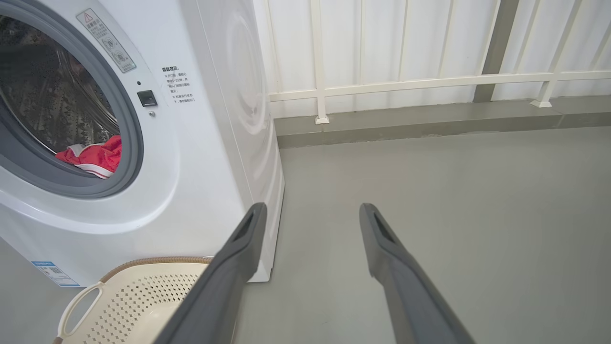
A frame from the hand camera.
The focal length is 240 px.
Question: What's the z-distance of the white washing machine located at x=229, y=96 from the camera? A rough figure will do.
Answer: 40cm

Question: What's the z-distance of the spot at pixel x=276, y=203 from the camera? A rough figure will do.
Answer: 75cm

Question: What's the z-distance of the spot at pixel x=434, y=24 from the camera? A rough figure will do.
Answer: 107cm

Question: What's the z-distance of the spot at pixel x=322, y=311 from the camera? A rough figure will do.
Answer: 54cm

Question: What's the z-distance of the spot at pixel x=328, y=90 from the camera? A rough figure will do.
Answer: 123cm

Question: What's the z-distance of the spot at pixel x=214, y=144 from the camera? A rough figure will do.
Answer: 36cm

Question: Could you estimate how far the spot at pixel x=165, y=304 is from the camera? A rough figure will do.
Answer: 58cm

